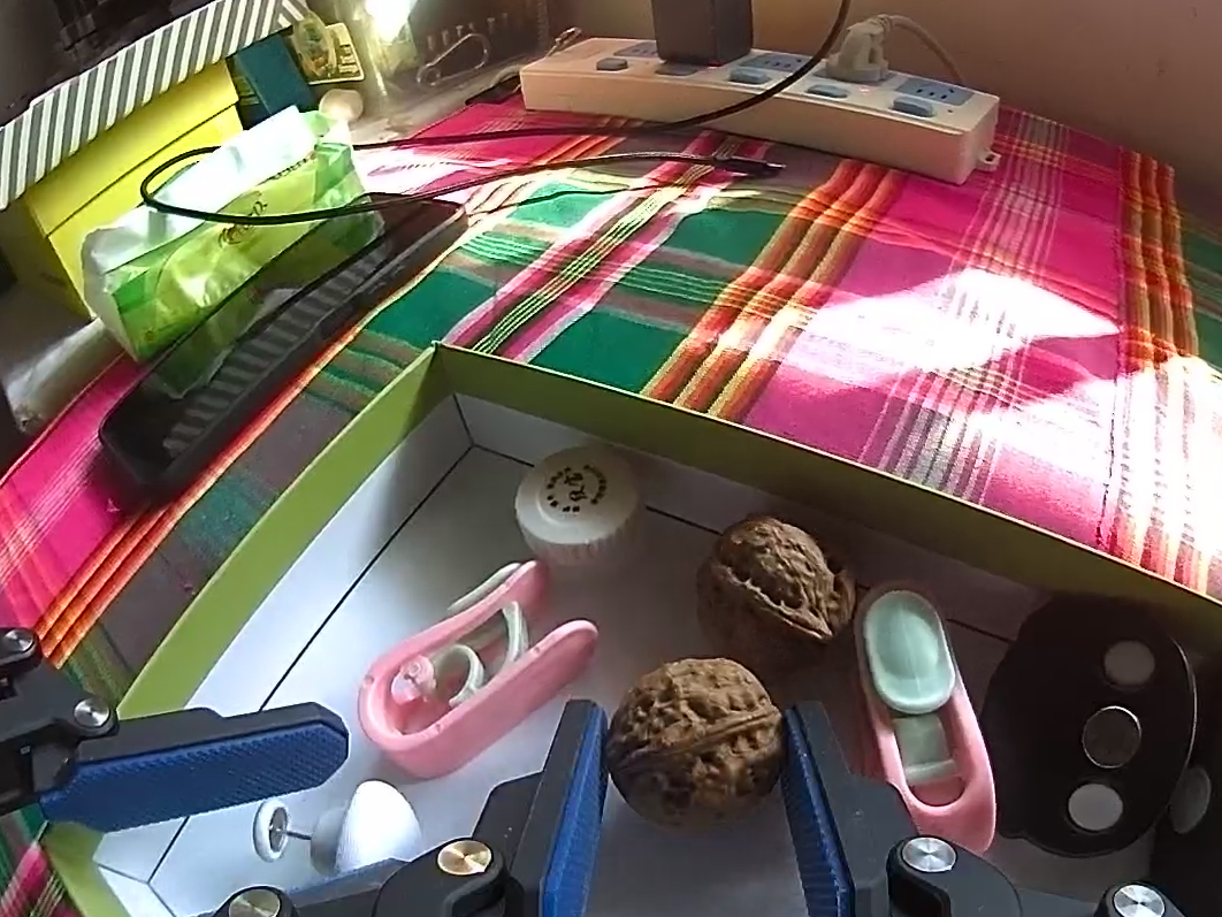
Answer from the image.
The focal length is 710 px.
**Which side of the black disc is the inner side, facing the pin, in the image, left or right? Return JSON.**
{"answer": "left"}

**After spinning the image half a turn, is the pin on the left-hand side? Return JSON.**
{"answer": "no"}

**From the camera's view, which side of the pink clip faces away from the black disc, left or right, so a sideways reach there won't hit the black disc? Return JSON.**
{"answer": "left"}

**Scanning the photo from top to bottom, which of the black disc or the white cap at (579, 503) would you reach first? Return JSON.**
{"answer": "the white cap"}

